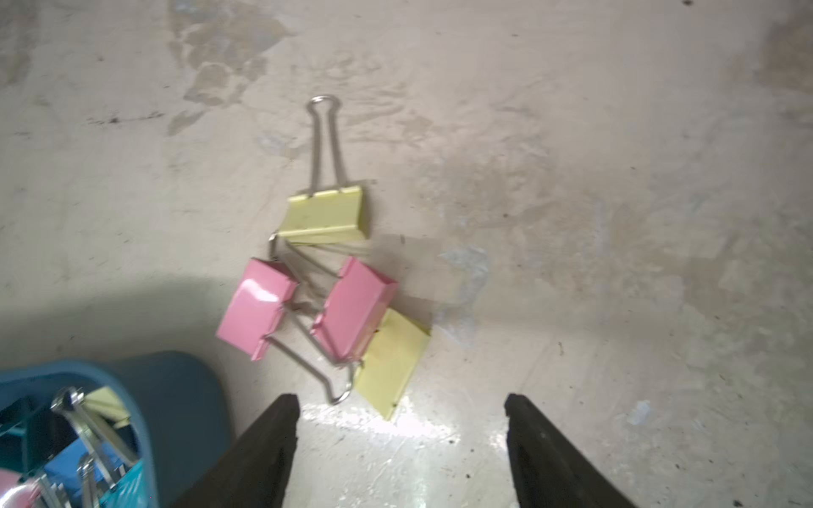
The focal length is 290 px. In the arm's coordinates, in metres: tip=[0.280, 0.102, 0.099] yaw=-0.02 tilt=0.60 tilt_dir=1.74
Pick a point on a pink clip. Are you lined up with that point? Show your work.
Pink clip: at (255, 311)
Where the gripper would land if lowered vertically: (419, 364)
Offset right in the picture ~ -0.101 m
Offset up in the picture ~ 0.026 m
Picture right, in the arm's axes = (cos(yaw), sin(yaw)) = (cos(-0.02), sin(-0.02)) = (1.000, -0.020)
Picture up, in the arm's axes = (-sin(yaw), cos(yaw)) = (0.020, 1.000)
Move = offset right * picture right + offset up * picture up = -0.101 * (1.000, -0.020) + 0.026 * (0.020, 1.000) = (-0.100, 0.028) m
New position = tip + move = (0.280, 0.102) + (-0.100, 0.028) = (0.180, 0.130) m
Distance to move = sqrt((-0.100)**2 + 0.028**2) = 0.104 m
Lined up (within 0.02 m)? 0.104 >= 0.02, so no
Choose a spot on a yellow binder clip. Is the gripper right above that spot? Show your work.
Yellow binder clip: at (326, 217)
Where the gripper would land if lowered vertically: (419, 364)
Offset right in the picture ~ -0.059 m
Offset up in the picture ~ 0.081 m
Picture right, in the arm's axes = (cos(yaw), sin(yaw)) = (cos(-0.02), sin(-0.02)) = (1.000, -0.020)
Picture up, in the arm's axes = (-sin(yaw), cos(yaw)) = (0.020, 1.000)
Move = offset right * picture right + offset up * picture up = -0.059 * (1.000, -0.020) + 0.081 * (0.020, 1.000) = (-0.057, 0.082) m
New position = tip + move = (0.280, 0.102) + (-0.057, 0.082) = (0.223, 0.184) m
Distance to move = sqrt((-0.057)**2 + 0.082**2) = 0.100 m
Lined up (within 0.02 m)? 0.100 >= 0.02, so no
